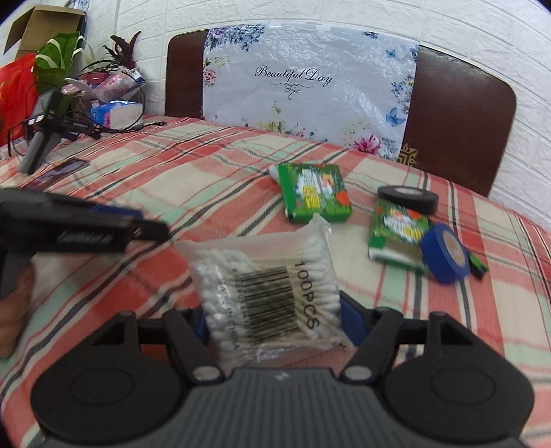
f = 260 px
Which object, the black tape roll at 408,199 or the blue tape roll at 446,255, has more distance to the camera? The black tape roll
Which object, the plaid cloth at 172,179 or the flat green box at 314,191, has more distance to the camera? The plaid cloth
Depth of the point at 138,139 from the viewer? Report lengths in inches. Approximately 16 in
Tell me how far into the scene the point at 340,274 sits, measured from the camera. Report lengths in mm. Approximately 188 mm
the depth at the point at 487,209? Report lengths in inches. Approximately 12 in
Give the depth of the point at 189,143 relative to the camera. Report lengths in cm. Approximately 39 cm
